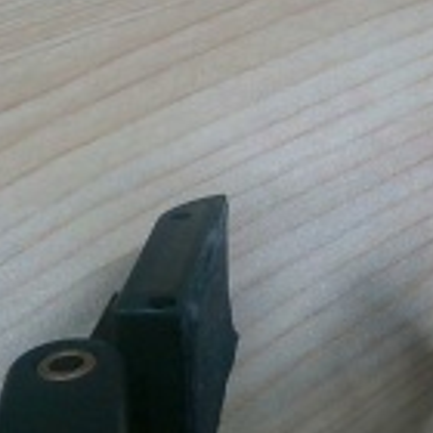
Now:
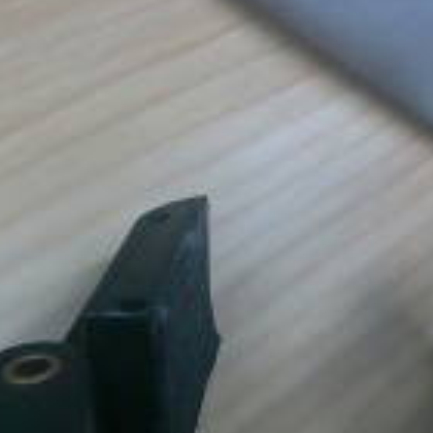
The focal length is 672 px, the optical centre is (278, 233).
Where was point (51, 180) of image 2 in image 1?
[286, 38]
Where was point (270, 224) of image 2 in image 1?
out of view
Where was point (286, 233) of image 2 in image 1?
out of view
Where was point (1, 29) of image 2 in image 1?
out of view
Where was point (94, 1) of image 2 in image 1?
out of view
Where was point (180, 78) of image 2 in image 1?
out of view
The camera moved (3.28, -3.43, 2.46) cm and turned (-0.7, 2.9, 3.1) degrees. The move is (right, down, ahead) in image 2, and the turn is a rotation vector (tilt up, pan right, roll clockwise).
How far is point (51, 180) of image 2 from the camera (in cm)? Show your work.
Same point in image 1: (286, 38)
Lens distortion: small
With the camera's turn undone = (286, 38) rotated by (0.7, -2.9, -3.1) degrees = (241, 30)
Shift in x = 241 - 51 = 190 px
Pixels from centre = 241 - 278 = -37 px
Depth = (focal length · move right - pixels from centre · move ahead) / shift = (672 · 3.28 - (-37) · 2.46) / 190 = (2204.16 - (-91.02)) / 190 = 2295.18 / 190 = 12.1 cm
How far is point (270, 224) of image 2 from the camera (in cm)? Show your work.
Same point in image 1: out of view, so can't triangulate
Depth by eye ≈ 12.2 cm
